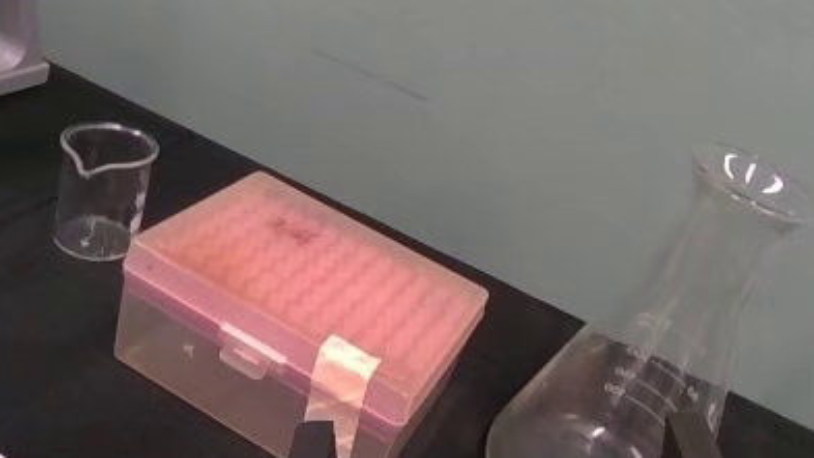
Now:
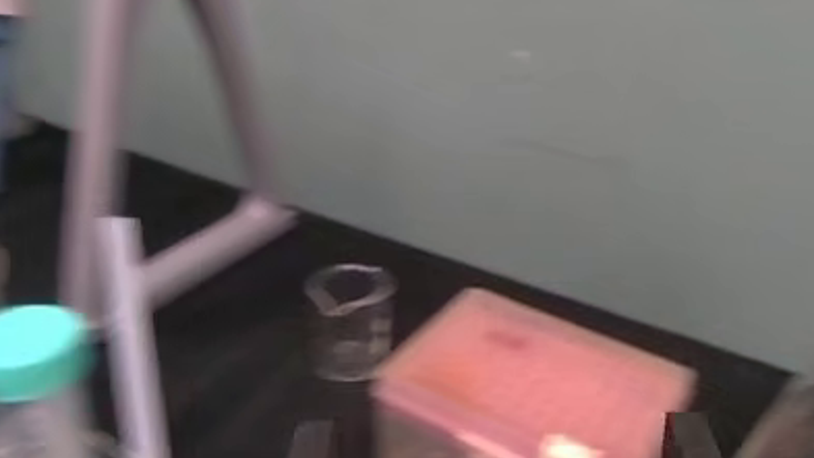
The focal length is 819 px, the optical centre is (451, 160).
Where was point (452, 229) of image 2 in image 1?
[234, 137]
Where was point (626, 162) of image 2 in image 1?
[432, 95]
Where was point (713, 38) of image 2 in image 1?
out of view
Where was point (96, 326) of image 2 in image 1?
out of view
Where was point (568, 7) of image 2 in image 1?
out of view
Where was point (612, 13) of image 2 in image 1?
out of view
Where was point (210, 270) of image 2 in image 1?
out of view
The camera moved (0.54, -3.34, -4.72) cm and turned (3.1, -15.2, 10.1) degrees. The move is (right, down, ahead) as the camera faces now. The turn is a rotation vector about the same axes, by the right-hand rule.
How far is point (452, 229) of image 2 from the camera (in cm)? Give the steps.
Same point in image 1: (234, 137)
Lens distortion: small
Without the rotation = (234, 137) rotated by (-3.1, 15.2, -10.1) degrees = (458, 200)
Parallax in y = 200 − 229 = -29 px
Pixels from centre = 200 − 160 = 40 px
Depth = (focal length × move down − pixels from centre × move ahead) ÷ parallax = (819 × (-3.34) − 40 × (-4.72)) ÷ (-29) = (-2735.46 − (-188.8)) ÷ (-29) = -2546.66 ÷ (-29) = 87.8 cm
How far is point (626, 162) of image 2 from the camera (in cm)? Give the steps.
Same point in image 1: (432, 95)
Lens distortion: small
Without the rotation = (432, 95) rotated by (-3.1, 15.2, -10.1) degrees = (644, 123)
Parallax in y = 123 − 162 = -39 px
Pixels from centre = 123 − 160 = -37 px
Depth = (focal length × move down − pixels from centre × move ahead) ÷ parallax = (819 × (-3.34) − (-37) × (-4.72)) ÷ (-39) = (-2735.46 − 174.64) ÷ (-39) = -2910.1 ÷ (-39) = 74.6 cm
